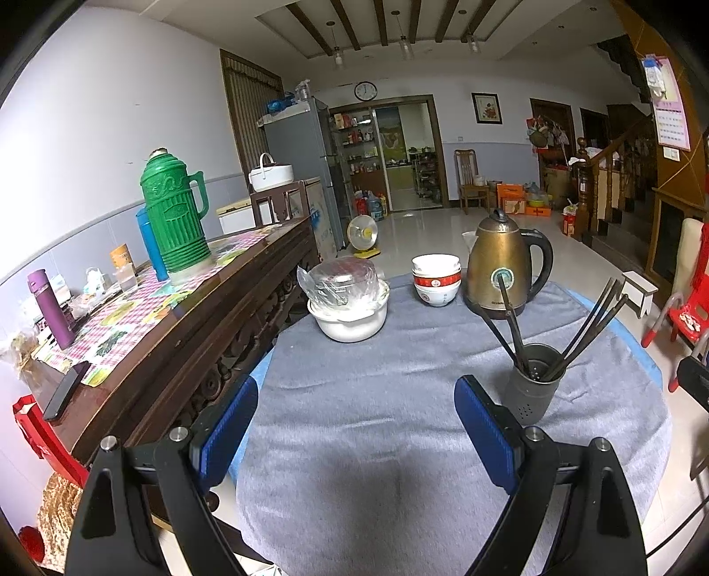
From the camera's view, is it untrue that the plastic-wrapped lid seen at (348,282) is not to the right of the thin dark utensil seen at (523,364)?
no
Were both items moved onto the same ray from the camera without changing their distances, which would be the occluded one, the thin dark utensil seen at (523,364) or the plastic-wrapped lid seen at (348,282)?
the plastic-wrapped lid
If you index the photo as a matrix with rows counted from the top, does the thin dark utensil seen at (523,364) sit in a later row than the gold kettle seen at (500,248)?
yes
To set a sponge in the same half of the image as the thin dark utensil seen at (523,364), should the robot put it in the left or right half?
right
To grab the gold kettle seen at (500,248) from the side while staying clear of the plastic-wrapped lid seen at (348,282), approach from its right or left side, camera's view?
right
